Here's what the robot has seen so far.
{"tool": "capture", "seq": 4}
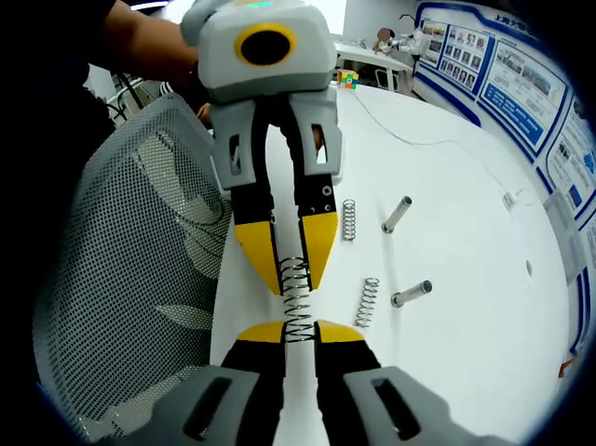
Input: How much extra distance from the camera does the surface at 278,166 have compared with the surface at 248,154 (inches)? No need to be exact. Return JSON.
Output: {"result_in": 7}
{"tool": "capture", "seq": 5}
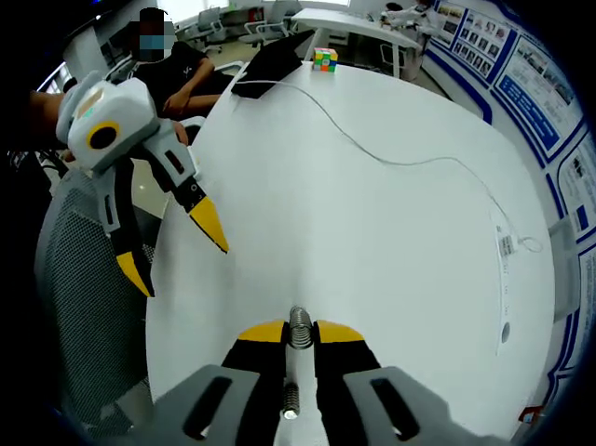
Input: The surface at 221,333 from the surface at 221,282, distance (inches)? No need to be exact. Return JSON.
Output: {"result_in": 2}
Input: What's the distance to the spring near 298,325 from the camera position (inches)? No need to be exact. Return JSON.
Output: {"result_in": 4}
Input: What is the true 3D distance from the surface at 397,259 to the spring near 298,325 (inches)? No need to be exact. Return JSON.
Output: {"result_in": 6}
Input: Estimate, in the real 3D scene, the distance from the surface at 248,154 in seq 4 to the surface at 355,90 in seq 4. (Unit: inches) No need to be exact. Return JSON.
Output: {"result_in": 23}
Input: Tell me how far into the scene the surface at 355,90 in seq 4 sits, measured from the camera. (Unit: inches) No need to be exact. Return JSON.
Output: {"result_in": 20}
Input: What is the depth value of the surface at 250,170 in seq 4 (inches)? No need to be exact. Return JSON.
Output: {"result_in": 4}
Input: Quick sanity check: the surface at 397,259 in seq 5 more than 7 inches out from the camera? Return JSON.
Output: {"result": true}
